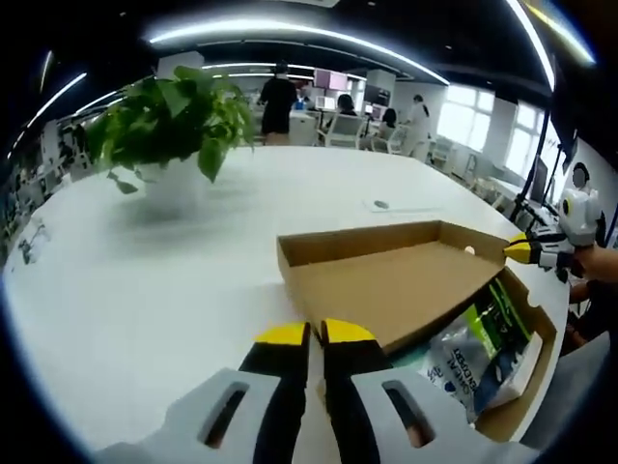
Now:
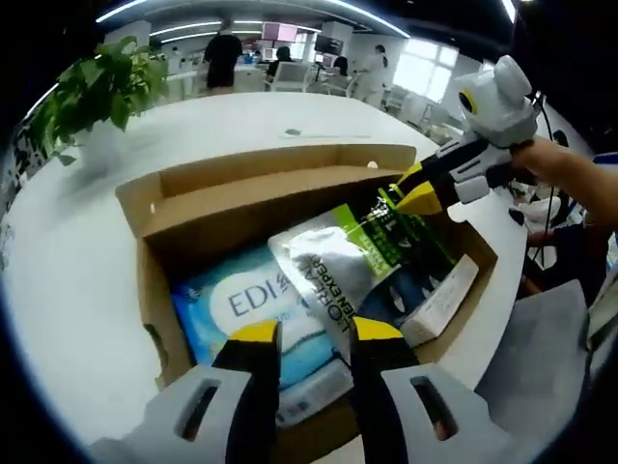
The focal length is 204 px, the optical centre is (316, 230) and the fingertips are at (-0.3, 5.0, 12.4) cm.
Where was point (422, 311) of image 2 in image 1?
[514, 380]
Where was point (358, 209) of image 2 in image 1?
[480, 308]
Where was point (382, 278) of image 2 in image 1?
[491, 359]
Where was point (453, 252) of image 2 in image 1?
[529, 330]
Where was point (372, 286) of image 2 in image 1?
[486, 366]
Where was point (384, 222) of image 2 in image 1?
[493, 314]
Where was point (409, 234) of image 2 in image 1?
[506, 322]
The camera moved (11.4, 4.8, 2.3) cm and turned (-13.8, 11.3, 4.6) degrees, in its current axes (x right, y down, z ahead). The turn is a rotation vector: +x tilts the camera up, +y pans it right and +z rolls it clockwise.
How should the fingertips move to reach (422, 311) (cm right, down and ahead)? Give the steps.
Same point in image 1: (514, 380)
Lens distortion: too large to triangulate
Depth by eye ≈ 13.2 cm
Right of the camera ≈ 8.1 cm
Down from the camera ≈ 6.2 cm
Offset = (right, down, depth) − fingertips = (8.1, 6.2, 13.2) − (-0.3, 5.0, 12.4) = (8.4, 1.2, 0.8) cm
If I closed now, would that point be between the fingertips? no
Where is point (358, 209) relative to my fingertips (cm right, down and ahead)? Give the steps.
Same point in image 1: (480, 308)
Lens distortion: too large to triangulate
Depth by eye ≈ 19.2 cm
Right of the camera = (x − centre x) × depth / focal length = (358 − 316) × 19.2 / 204 = 4.0 cm
Down from the camera = (y − centre y) × depth / focal length = (209 − 230) × 19.2 / 204 = -2.0 cm
Offset = (right, down, depth) − fingertips = (4.0, -2.0, 19.2) − (-0.3, 5.0, 12.4) = (4.3, -7.0, 6.8) cm
If I closed now, would that point be between the fingertips? no
